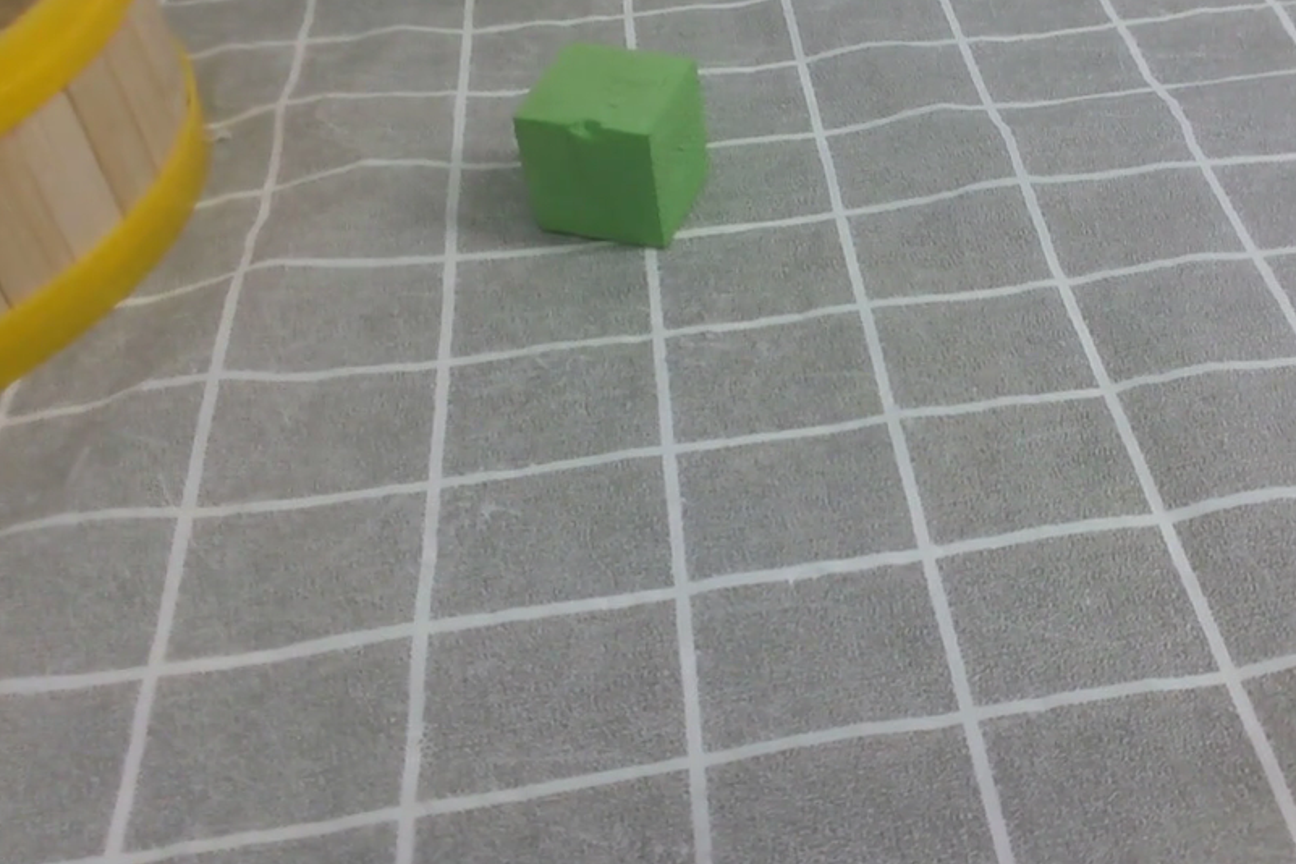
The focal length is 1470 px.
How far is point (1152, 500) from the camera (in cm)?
29.6
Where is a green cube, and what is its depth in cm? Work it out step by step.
Pixel: (609, 122)
Opposite edges: (515, 129), (705, 158)
Span in the image = sqrt((705 - 515)^2 + (158 - 129)^2) = 192 px
Actual span: about 4.7 cm
Depth = focal length * actual span / span in the image = 1470 * 4.7 / 192 = 36.0 cm
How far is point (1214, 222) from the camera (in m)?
0.36
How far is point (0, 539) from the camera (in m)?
0.30
